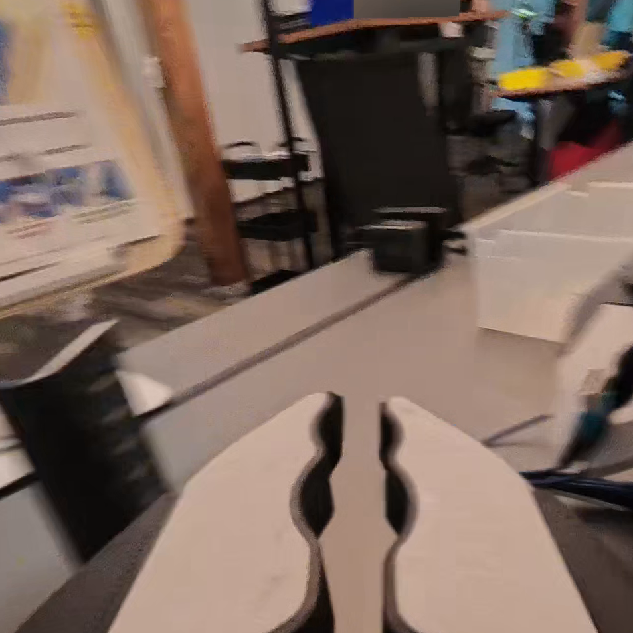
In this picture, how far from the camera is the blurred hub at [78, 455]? Roughly 18.5 centimeters.
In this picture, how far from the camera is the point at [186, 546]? Roughly 8.0 centimeters.
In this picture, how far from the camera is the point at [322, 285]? Roughly 77.0 centimeters.
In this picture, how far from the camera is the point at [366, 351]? Roughly 55.0 centimeters.
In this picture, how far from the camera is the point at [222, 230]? Roughly 330.1 centimeters.
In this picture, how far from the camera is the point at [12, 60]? Roughly 45.0 centimeters.
